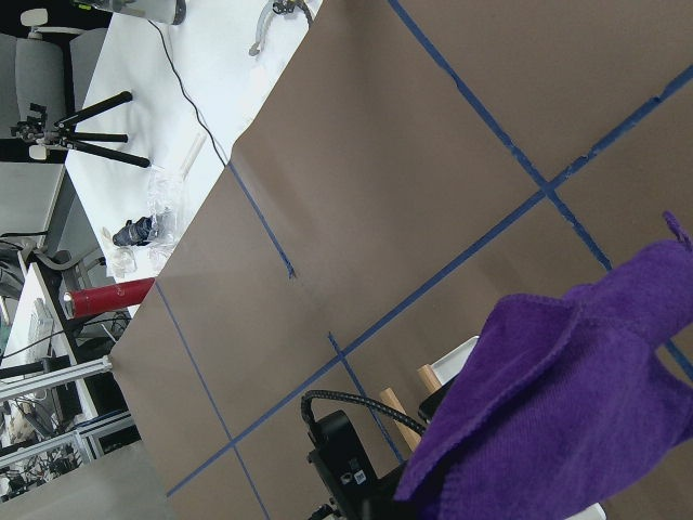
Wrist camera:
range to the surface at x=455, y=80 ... 23 in
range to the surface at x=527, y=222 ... 22 in
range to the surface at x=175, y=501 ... 49 in
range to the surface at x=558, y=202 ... 21 in
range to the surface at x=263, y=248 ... 34 in
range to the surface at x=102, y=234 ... 60 in
